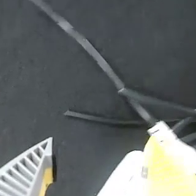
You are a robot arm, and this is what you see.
The spot at (187, 19) vs the white outlet block at pixel (122, 195), which is nearer the lens?
white outlet block at pixel (122, 195)
What's the camera depth reading for the spot at (79, 93) in centimeters? Digits only.
20.0
Would you say the spot at (4, 40) lies more than 30 cm from where the camera is?
no
Estimate how far from the lens the spot at (124, 108) is. (in centimeters) Digits only.
20.0
Is the spot at (176, 93) less than 30 cm from the camera?
yes
how far away is the spot at (7, 122) from the camera in this shot
(in centimeters) Digits only.
19.5
Between the spot at (4, 40) and the white outlet block at pixel (122, 195), what's the distance in centimeters? Digits only.
13.7
how far away is the spot at (114, 168) from the camera in this shot
(in centimeters) Digits only.
19.4
